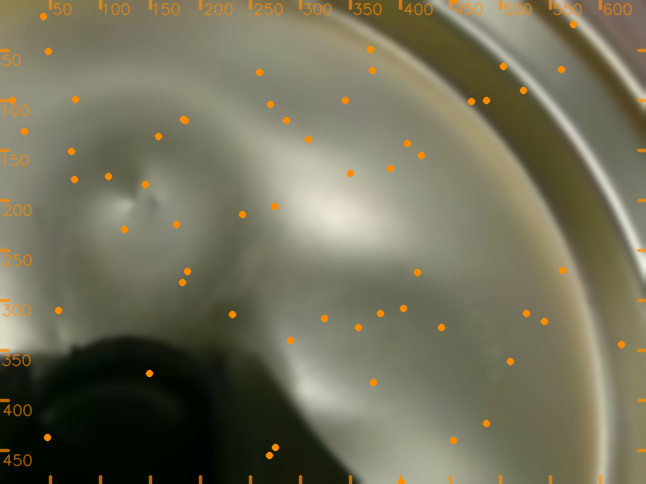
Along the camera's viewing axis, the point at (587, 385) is 15 centimetres out.
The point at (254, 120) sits 14 centimetres from the camera.
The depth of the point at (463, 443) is 15 centimetres.
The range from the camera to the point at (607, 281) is 14 centimetres.
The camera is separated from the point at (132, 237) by 14 centimetres.
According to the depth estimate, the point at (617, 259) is 14 centimetres from the camera.
